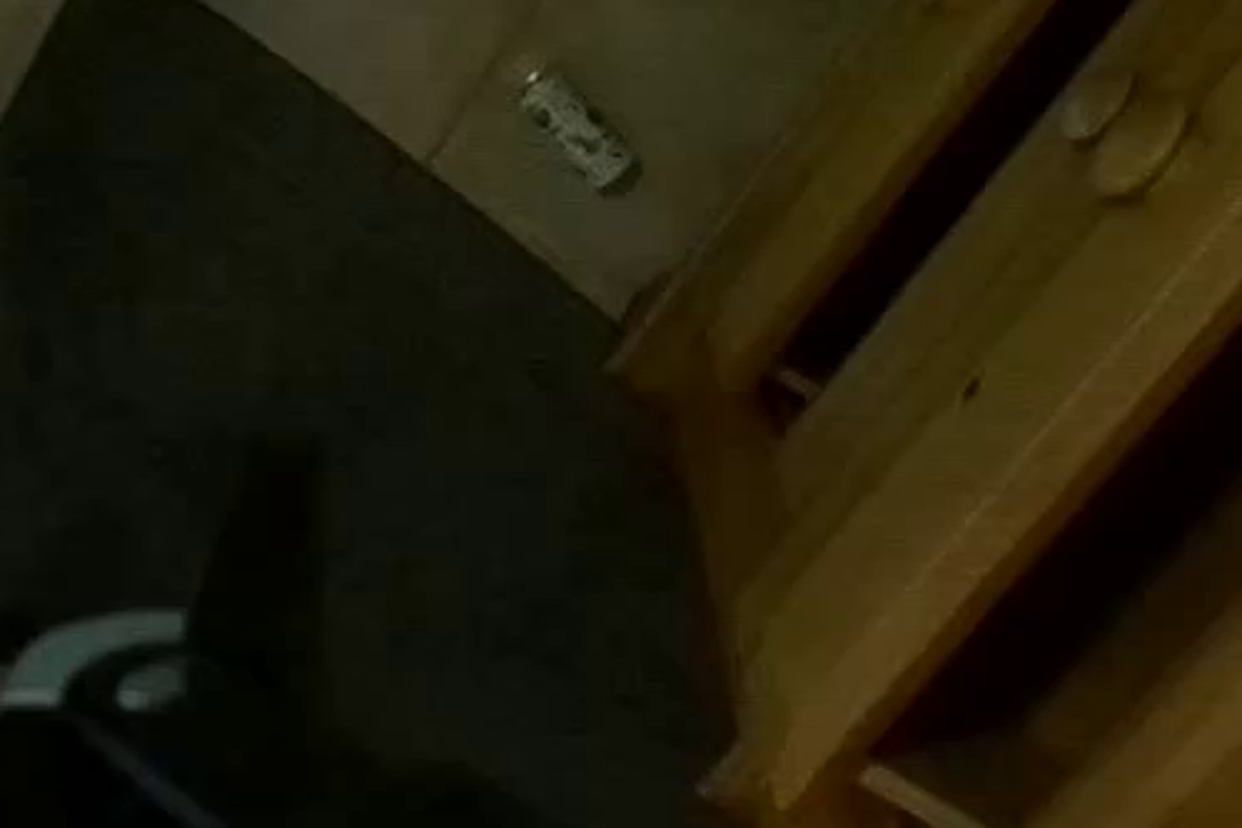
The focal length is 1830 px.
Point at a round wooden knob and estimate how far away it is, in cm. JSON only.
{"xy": [1136, 148], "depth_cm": 67.2}
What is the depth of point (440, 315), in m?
1.423
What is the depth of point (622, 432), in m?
1.447
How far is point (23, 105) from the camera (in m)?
1.398
